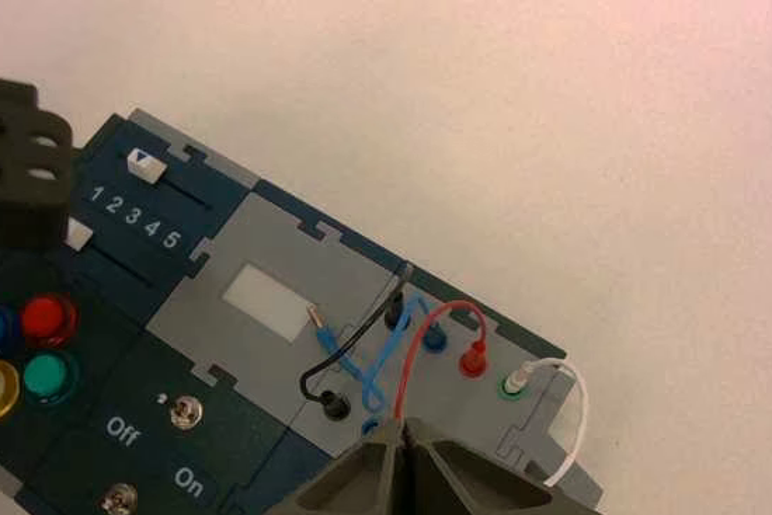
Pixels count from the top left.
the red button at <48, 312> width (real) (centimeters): 2.8
